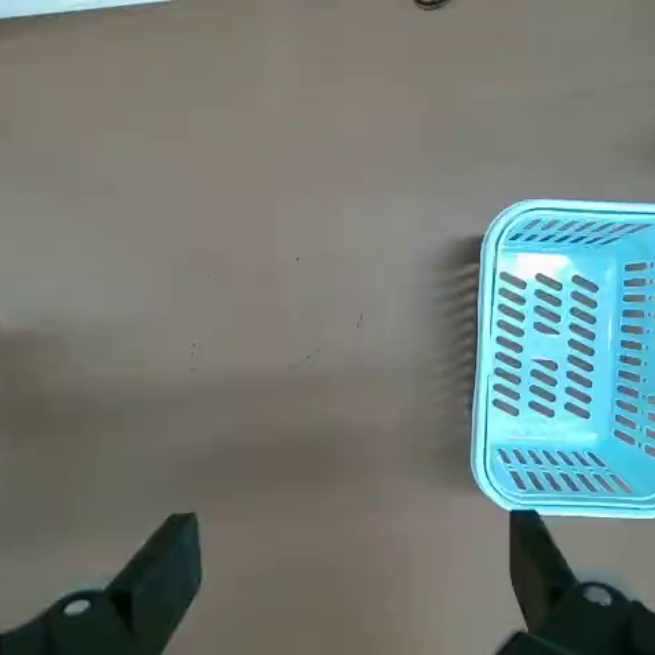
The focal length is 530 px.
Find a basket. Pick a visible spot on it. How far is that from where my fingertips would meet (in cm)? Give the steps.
Where the fingertips would meet: at (358, 515), depth ≈ 15.6 cm
Basket: at (592, 356), depth ≈ 60.1 cm
Ahead = object depth - fingertip depth = 60.1 - 15.6 = 44.5 cm
Right of the fingertips ≈ 24.2 cm
Down from the fingertips ≈ -2.4 cm
Distance = sqrt(ahead^2 + right^2 + down^2) = sqrt(44.5^2 + 24.2^2 + (-2.4)^2) = 50.7 cm
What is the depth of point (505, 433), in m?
0.607
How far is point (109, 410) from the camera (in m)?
0.611
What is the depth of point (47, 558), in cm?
62.2
